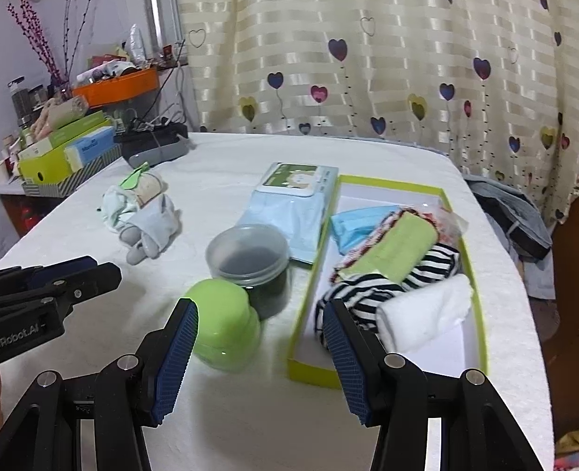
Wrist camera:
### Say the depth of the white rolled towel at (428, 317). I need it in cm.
19.3

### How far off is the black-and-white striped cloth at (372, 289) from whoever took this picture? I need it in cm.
21.3

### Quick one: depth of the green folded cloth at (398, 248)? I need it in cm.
24.9

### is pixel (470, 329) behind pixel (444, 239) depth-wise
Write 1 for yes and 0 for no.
0

